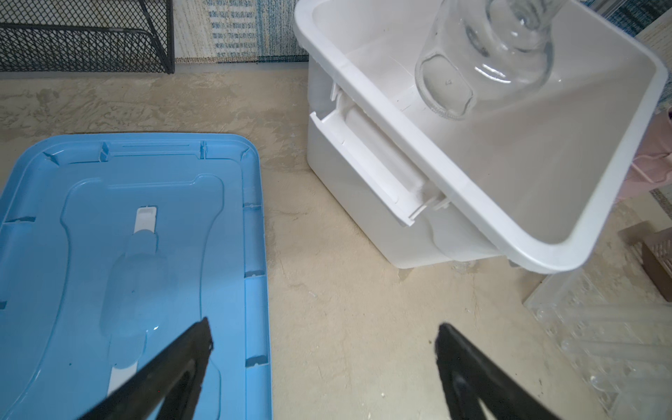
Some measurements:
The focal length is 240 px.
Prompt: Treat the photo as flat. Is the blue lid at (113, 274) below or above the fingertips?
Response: above

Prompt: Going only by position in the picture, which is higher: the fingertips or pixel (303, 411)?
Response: the fingertips

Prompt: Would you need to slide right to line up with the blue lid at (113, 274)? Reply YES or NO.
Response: NO

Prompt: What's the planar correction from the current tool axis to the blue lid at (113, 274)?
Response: 20.1 cm left; 7.3 cm down

